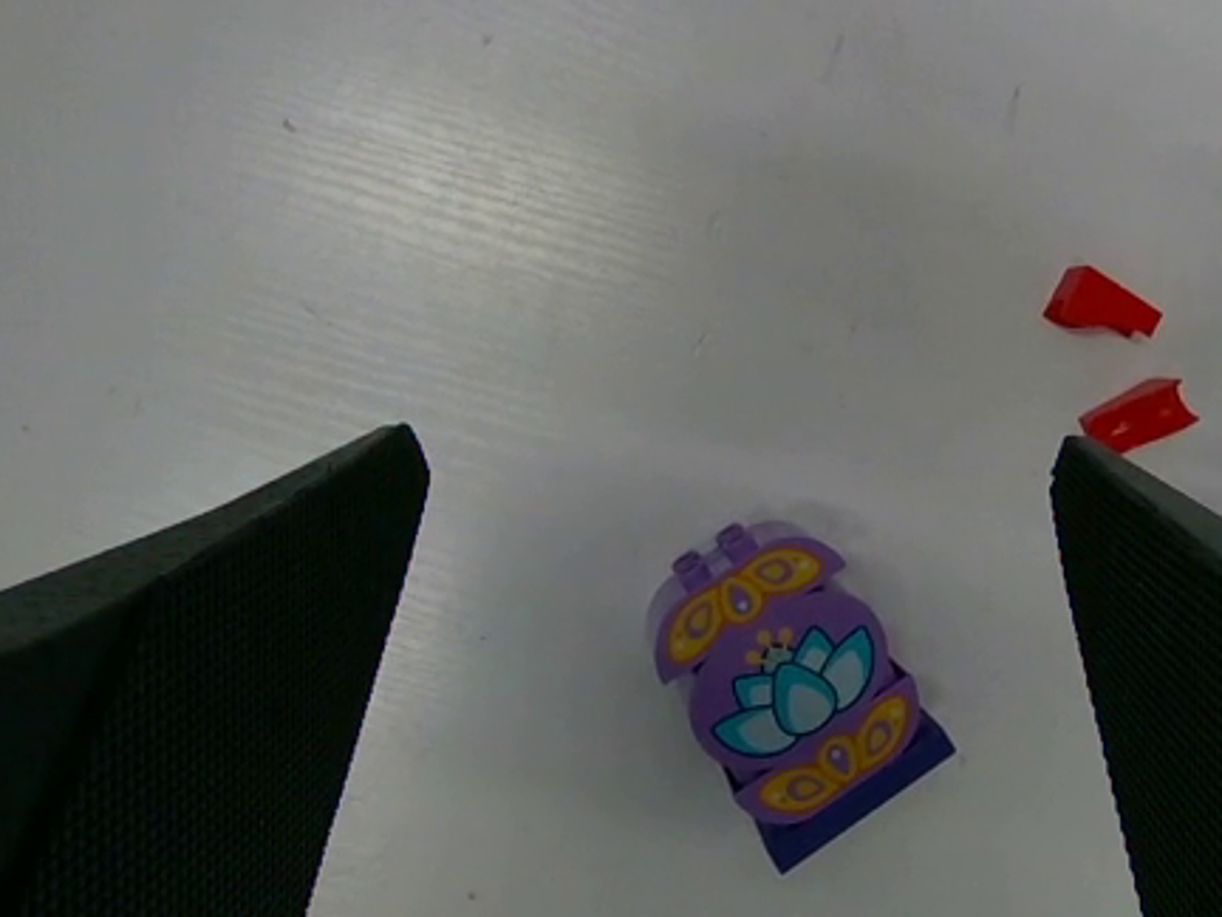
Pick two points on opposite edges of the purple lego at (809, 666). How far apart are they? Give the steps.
Actual size: about 6.2 cm
Endpoints: (695, 735), (877, 626)
Apparent size = sqrt((877 - 695)^2 + (735 - 626)^2) = 212 px
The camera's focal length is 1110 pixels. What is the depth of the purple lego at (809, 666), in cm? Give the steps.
Depth = focal length * actual size / apparent size = 1110 * 6.2 / 212 = 32.5 cm
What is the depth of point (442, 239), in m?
0.339
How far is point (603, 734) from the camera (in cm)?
34.5
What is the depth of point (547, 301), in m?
0.345
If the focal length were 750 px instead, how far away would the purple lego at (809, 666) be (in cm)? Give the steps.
Depth = focal length * actual size / apparent size = 750 * 6.2 / 212 = 21.9 cm
